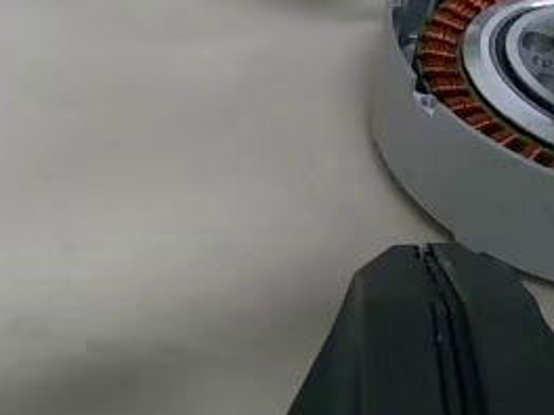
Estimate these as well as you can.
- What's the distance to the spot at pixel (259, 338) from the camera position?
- About 141 mm
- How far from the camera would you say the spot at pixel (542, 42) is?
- About 167 mm
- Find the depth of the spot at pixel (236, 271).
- About 151 mm
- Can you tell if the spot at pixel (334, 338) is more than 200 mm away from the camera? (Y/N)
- N
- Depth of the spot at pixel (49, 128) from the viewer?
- About 174 mm
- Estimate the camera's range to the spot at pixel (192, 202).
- About 162 mm
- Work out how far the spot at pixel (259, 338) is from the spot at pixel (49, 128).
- About 67 mm
